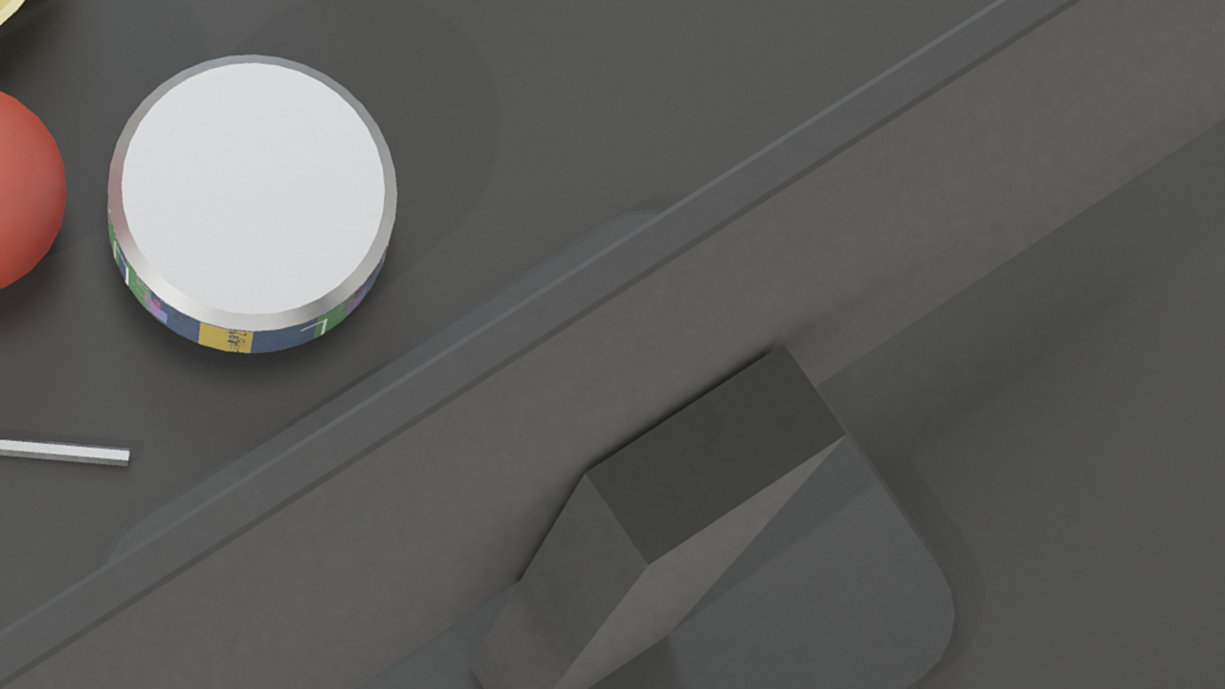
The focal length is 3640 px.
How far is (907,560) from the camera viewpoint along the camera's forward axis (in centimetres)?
109.6

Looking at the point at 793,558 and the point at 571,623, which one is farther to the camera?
the point at 793,558

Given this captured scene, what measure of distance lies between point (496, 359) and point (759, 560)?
0.486 metres

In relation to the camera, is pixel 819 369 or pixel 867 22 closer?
pixel 819 369

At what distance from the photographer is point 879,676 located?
108.6cm

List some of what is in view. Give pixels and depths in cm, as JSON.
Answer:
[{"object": "can", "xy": [251, 203], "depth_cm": 107.0}]

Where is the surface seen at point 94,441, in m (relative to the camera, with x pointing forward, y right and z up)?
(1.082, -0.154, -0.029)

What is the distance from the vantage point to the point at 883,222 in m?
0.753

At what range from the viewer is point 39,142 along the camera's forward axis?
3.457 ft

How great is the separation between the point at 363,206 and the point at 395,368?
0.051 m

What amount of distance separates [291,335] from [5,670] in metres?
0.492

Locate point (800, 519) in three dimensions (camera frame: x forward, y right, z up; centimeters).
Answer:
(109.5, 5.7, -5.2)

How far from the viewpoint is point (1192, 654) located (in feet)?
3.647

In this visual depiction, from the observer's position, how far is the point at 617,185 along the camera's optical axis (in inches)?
44.23

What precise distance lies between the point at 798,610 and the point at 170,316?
0.206 m

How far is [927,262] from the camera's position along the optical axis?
0.874 m

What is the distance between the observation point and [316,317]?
1068mm

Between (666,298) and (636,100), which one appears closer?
(666,298)
